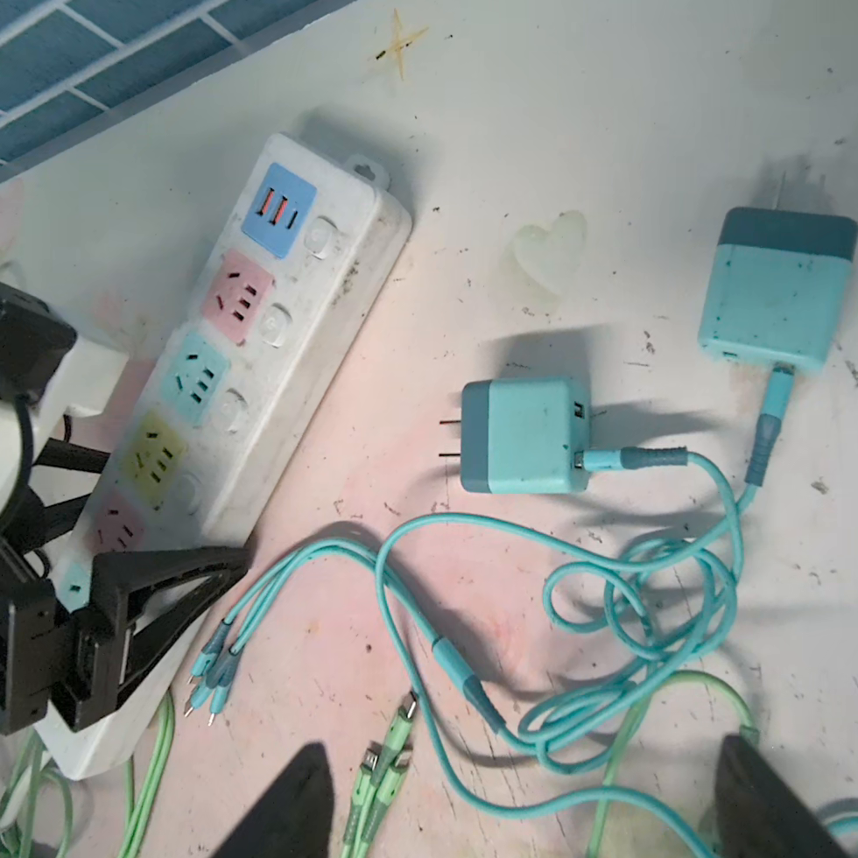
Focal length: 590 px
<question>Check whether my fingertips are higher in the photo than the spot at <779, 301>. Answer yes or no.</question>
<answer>No</answer>
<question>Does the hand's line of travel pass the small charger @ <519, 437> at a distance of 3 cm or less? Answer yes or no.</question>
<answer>Yes</answer>
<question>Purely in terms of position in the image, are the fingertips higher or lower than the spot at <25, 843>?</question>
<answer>Higher</answer>
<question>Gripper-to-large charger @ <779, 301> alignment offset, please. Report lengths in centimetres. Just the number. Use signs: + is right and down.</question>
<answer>(8.7, -3.7)</answer>
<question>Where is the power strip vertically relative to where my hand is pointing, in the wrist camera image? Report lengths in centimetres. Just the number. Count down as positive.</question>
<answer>-1.3</answer>
